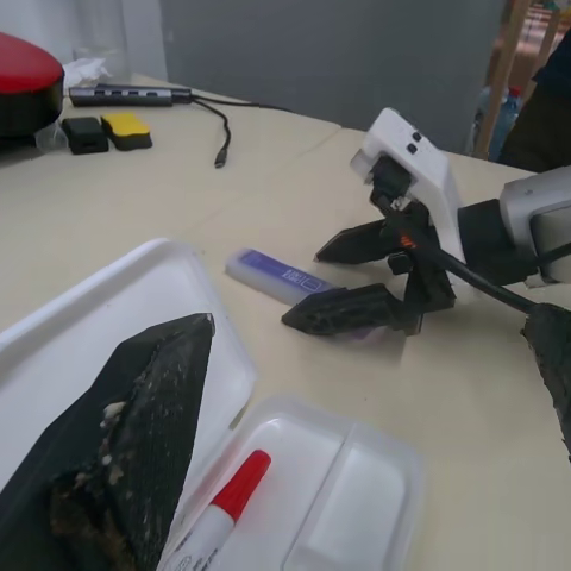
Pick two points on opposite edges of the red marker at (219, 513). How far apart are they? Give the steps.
Actual size ≈ 1.2 cm
Edge pixels: (210, 507), (234, 524)
Size in the image = √((234 − 210)² + (524 − 507)²) = 29 px
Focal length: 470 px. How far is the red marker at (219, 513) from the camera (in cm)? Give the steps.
Distance = focal length × actual size / size in the image = 470 × 1.2 / 29 = 19.4 cm
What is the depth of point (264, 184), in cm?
44.3
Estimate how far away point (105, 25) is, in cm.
60.3
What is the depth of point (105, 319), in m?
0.172
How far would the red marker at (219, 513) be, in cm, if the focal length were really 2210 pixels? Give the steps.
Distance = focal length × actual size / size in the image = 2210 × 1.2 / 29 = 91.4 cm
